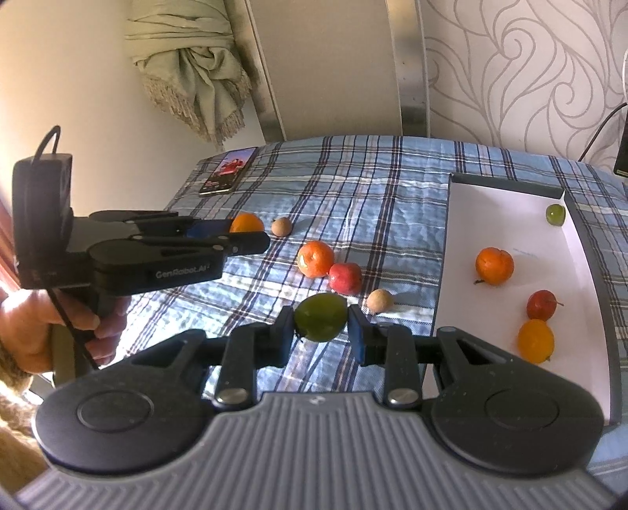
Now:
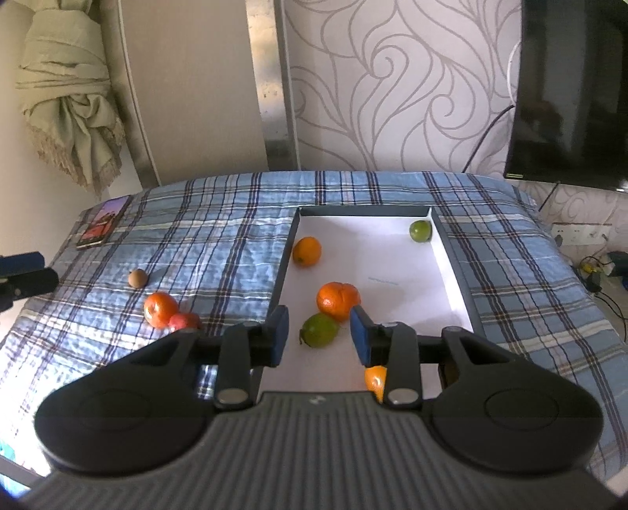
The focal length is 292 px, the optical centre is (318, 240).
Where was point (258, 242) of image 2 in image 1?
[408, 203]
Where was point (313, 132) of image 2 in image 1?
[445, 103]
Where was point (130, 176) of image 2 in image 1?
[253, 129]
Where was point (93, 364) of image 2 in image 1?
[229, 310]
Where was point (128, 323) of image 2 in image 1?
[272, 270]
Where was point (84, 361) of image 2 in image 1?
[216, 307]
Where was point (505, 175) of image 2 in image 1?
[615, 171]
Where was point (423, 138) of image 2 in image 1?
[545, 123]
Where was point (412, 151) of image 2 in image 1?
[535, 134]
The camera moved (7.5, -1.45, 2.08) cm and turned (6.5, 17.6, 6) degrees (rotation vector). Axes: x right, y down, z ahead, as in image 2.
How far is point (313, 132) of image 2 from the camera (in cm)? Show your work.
In image 1: (445, 103)
Lens distortion: too large to triangulate
Depth by eye ≈ 58.7 cm
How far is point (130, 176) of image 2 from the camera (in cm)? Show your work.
In image 1: (253, 129)
Lens distortion: too large to triangulate
Depth by eye ≈ 59.4 cm
